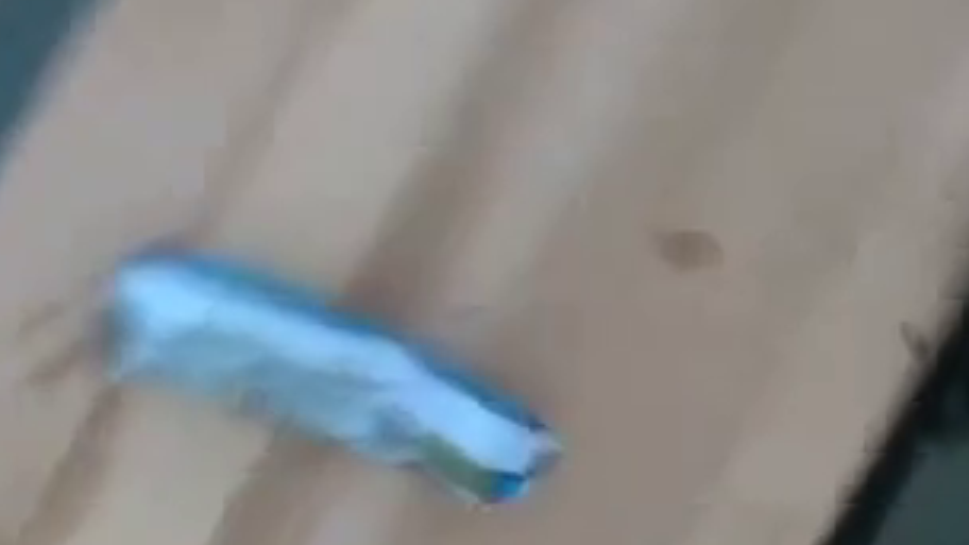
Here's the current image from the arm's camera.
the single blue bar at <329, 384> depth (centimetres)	30.2
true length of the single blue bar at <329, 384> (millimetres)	134
